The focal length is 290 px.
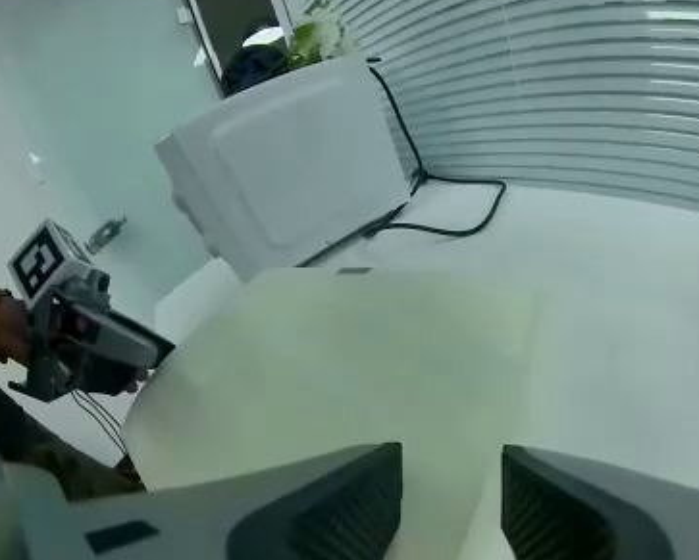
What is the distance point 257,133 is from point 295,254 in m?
0.172

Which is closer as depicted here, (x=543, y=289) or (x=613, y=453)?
(x=613, y=453)

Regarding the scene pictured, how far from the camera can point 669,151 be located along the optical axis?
0.203m

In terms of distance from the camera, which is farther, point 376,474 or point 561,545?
point 376,474

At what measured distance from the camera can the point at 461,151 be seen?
19.45 inches

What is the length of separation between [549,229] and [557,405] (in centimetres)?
23.2

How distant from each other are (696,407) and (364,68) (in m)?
0.520

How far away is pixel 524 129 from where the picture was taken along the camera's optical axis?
372mm

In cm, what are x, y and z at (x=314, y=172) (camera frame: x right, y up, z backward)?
(-5.2, 14.9, -41.6)

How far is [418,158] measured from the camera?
1.650 feet

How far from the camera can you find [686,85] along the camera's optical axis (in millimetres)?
151

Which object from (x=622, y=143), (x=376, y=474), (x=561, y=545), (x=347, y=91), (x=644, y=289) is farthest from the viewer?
(x=347, y=91)

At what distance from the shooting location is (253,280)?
0.470m

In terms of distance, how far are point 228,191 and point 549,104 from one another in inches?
17.76

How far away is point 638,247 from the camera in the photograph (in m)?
0.201

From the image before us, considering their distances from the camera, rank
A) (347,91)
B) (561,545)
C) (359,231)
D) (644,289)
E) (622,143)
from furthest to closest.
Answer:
(359,231) > (347,91) > (622,143) > (644,289) > (561,545)

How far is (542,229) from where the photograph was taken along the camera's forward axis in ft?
0.973

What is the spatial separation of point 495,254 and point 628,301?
0.152 meters

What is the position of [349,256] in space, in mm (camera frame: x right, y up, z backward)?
(-1, 34, -446)

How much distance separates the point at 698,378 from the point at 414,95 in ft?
1.979

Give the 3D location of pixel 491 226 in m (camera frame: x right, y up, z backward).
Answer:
(0.182, 0.075, -0.349)

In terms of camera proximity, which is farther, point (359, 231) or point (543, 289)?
point (359, 231)

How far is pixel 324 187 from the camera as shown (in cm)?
42.9
